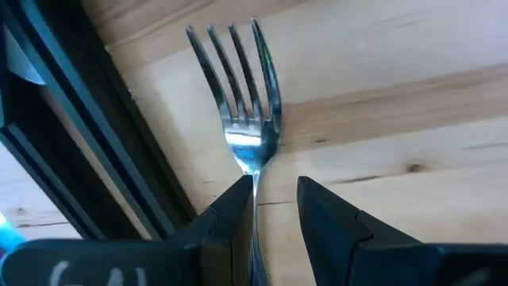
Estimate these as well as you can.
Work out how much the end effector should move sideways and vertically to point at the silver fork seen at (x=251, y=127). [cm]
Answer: 1.2 cm to the left, 2.2 cm up
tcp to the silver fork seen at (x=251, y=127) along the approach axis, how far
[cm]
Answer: 2.0 cm
